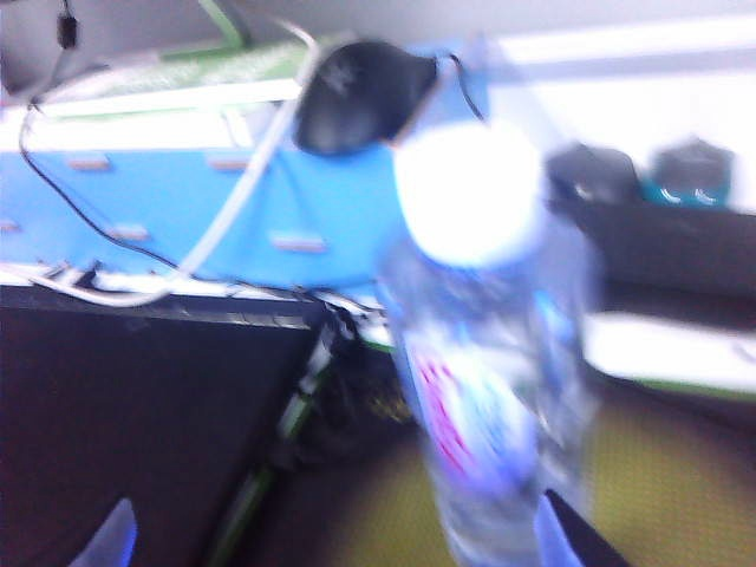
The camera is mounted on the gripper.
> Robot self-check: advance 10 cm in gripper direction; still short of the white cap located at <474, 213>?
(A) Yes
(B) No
(B)
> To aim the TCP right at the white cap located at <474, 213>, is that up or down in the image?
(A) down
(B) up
(B)
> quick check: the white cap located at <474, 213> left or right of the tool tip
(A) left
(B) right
(B)
